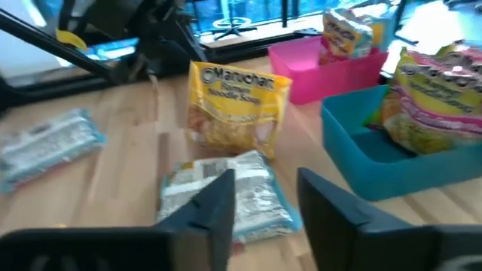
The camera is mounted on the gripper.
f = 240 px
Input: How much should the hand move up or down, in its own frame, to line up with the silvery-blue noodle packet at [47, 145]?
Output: Down by 8.2 centimeters
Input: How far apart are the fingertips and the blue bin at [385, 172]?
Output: Approx. 17.1 centimeters
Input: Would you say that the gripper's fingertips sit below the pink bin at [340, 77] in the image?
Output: Yes
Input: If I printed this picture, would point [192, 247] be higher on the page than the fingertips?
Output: No
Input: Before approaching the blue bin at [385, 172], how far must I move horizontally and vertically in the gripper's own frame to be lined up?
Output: Right by 12.1 centimeters, down by 5.7 centimeters
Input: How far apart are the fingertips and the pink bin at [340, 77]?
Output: Approx. 35.0 centimeters
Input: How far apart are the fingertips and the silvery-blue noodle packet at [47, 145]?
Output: Approx. 38.8 centimeters
